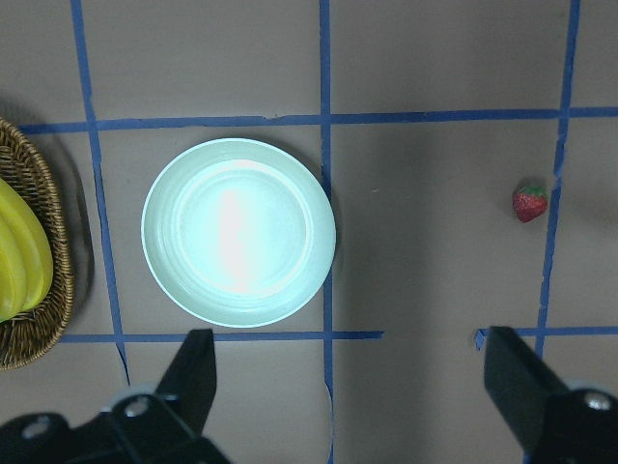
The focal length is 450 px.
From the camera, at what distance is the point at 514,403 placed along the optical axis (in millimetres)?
124

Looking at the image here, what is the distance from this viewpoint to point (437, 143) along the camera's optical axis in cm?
45.5

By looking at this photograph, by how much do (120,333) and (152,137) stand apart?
0.223 metres

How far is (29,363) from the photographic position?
18.77 inches

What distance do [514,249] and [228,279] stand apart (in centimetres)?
30.7

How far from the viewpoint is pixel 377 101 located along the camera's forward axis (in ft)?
1.463

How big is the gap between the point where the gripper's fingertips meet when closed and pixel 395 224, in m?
0.328

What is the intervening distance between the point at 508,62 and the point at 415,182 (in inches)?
5.65

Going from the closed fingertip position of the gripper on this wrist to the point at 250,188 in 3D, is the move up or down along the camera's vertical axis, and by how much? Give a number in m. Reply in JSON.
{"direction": "up", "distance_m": 0.081}

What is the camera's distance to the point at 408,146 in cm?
45.6

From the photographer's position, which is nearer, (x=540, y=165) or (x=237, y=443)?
(x=540, y=165)

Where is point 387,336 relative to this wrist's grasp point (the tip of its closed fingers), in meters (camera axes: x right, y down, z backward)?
(0.068, 0.081, -0.348)

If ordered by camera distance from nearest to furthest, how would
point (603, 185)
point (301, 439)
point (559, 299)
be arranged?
point (603, 185) < point (559, 299) < point (301, 439)

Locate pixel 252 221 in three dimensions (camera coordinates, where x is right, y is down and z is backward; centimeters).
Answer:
(-6.7, -0.9, -46.9)

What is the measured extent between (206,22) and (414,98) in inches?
8.40

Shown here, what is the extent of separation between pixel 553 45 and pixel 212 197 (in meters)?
0.365

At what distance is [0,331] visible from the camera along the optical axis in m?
0.495

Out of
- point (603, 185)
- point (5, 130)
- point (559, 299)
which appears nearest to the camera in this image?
point (5, 130)

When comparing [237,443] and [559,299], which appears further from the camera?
[237,443]

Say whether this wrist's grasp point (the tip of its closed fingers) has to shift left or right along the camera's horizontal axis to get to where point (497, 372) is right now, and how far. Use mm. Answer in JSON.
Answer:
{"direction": "right", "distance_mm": 43}

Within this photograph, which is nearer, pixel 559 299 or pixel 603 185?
pixel 603 185

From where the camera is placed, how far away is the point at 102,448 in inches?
3.69

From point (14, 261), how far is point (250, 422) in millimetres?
307

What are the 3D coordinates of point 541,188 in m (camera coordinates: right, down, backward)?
(0.223, -0.041, -0.449)

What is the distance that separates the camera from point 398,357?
51.3cm

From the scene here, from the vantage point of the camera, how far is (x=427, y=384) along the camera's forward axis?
1.712ft

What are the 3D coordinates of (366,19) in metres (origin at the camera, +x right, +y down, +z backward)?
(0.047, -0.199, -0.428)
